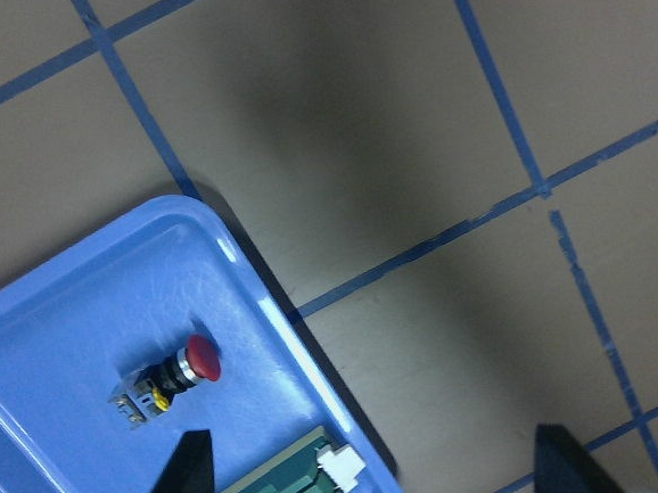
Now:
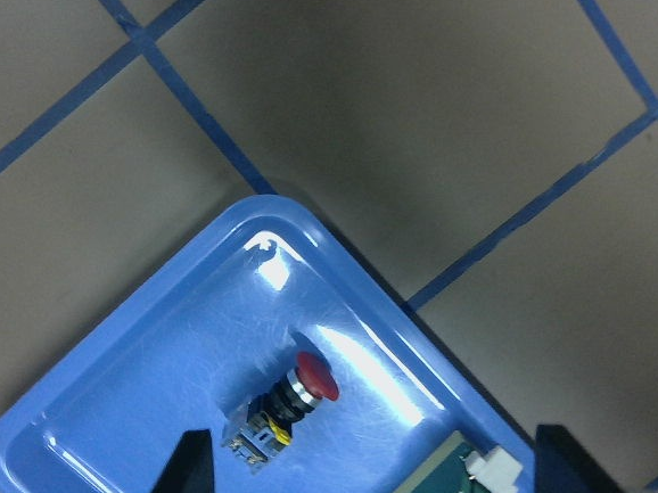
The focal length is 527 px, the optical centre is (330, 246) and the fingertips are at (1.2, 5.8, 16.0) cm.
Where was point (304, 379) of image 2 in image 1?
[190, 359]
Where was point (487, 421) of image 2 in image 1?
[345, 423]
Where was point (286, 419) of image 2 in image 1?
[169, 389]
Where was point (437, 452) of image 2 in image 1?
[300, 441]
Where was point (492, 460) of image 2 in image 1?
[340, 455]
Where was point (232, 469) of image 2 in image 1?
[118, 423]
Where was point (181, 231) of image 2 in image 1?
[108, 211]
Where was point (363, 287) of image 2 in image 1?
[259, 291]
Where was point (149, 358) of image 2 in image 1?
[61, 315]
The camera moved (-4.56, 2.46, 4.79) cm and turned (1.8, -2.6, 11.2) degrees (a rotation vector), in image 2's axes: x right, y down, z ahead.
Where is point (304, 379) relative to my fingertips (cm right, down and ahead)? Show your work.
Match in image 1: (190, 359)
Lens distortion: small
Corrected for the turn = (190, 359) rotated by (-1.8, 2.6, -11.2) degrees = (240, 398)
Shift in x = 240 − 304 = -64 px
Pixels from centre = 240 − 330 = -90 px
Depth = (focal length × move right − pixels from centre × move ahead) / shift = (527 × (-4.56) − (-90) × 4.79) / (-64) = (-2403.12 − (-431.1)) / (-64) = -1972.02 / (-64) = 30.8 cm
Right of the camera = (x − centre x) × depth / focal length = (304 − 330) × 30.8 / 527 = -1.5 cm
Down from the camera = (y − centre y) × depth / focal length = (379 − 246) × 30.8 / 527 = 7.8 cm
Offset = (right, down, depth) − fingertips = (-1.5, 7.8, 30.8) − (1.2, 5.8, 16.0) = (-2.7, 2.0, 14.8) cm
Is that point where the fingertips would close? no
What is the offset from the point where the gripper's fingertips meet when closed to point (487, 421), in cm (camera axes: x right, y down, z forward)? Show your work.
Match in image 1: (345, 423)
Lens distortion: small
Corrected for the turn = (345, 423) rotated by (-1.8, 2.6, -11.2) degrees = (405, 433)
Shift in x = 405 − 487 = -82 px
Pixels from centre = 405 − 330 = 75 px
Depth = (focal length × move right − pixels from centre × move ahead) / shift = (527 × (-4.56) − 75 × 4.79) / (-82) = (-2403.12 − 359.25) / (-82) = -2762.37 / (-82) = 33.7 cm
Right of the camera = (x − centre x) × depth / focal length = (487 − 330) × 33.7 / 527 = 10.0 cm
Down from the camera = (y − centre y) × depth / focal length = (421 − 246) × 33.7 / 527 = 11.2 cm
Offset = (right, down, depth) − fingertips = (10.0, 11.2, 33.7) − (1.2, 5.8, 16.0) = (8.8, 5.4, 17.7) cm
Is that point where the fingertips would close? no
